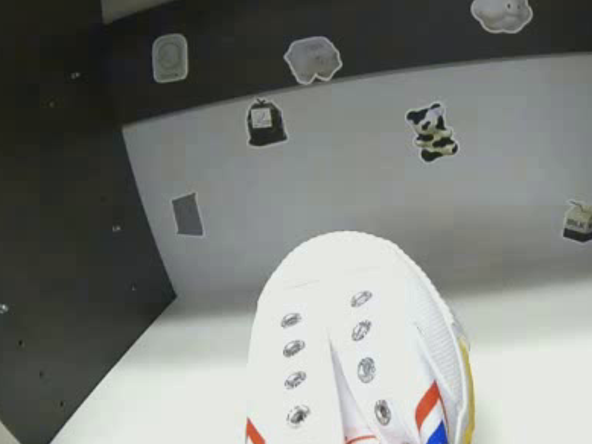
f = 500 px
<question>Could you estimate how far the point at <212, 339> is from the camera? Give it in cm. Number only.</question>
<answer>43.3</answer>
<question>Could you estimate how far the point at <136, 385> is from the camera? Give it in cm. Number only.</question>
<answer>38.3</answer>
<question>Could you estimate how far the point at <390, 199> is from the camera? Give it in cm. Number only.</question>
<answer>43.8</answer>
<question>Could you estimate how far the point at <335, 172> is from the camera? Give it in cm. Number only.</question>
<answer>44.1</answer>
